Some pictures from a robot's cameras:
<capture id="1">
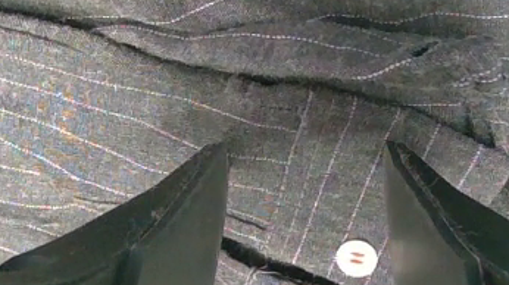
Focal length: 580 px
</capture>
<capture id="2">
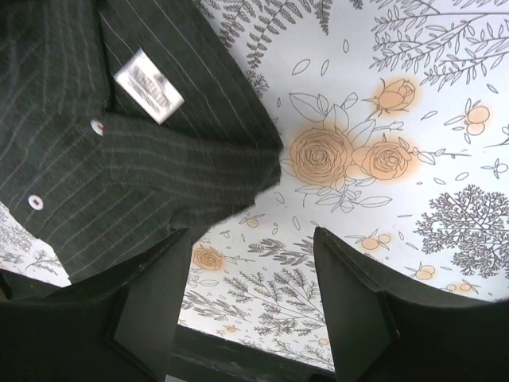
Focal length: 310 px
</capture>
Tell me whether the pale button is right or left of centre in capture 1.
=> right
